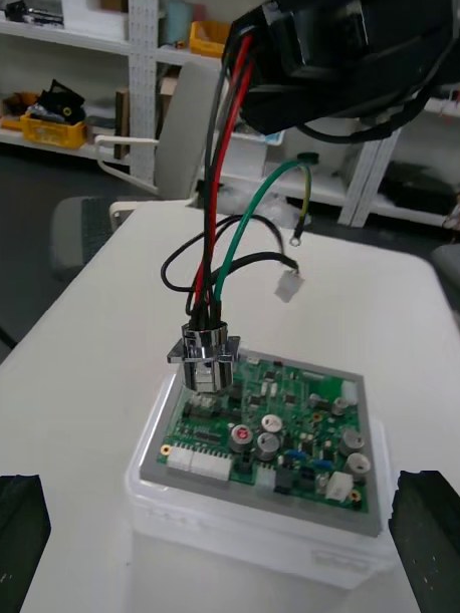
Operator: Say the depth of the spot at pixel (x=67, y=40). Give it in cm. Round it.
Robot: Approximately 226 cm
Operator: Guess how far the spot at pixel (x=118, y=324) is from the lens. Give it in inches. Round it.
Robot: Approximately 25 in
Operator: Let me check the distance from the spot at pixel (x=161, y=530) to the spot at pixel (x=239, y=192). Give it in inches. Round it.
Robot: Approximately 98 in
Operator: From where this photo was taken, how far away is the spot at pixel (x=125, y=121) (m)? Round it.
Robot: Approximately 2.41 m
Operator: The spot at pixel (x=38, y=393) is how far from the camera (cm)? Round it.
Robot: Approximately 52 cm
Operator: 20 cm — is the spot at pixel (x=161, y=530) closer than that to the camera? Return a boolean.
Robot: False
